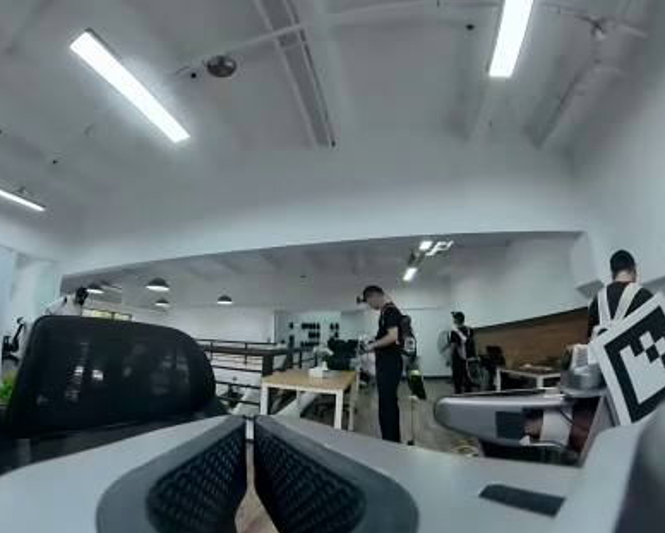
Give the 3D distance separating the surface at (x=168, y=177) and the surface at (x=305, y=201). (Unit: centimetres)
It's about 164.8 centimetres.
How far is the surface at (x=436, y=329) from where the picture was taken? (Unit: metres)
Looks like 4.312 metres.
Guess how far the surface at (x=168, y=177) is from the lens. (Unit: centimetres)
239.4 centimetres, roughly.
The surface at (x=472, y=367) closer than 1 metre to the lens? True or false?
False
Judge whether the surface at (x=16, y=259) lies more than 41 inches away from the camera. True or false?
True
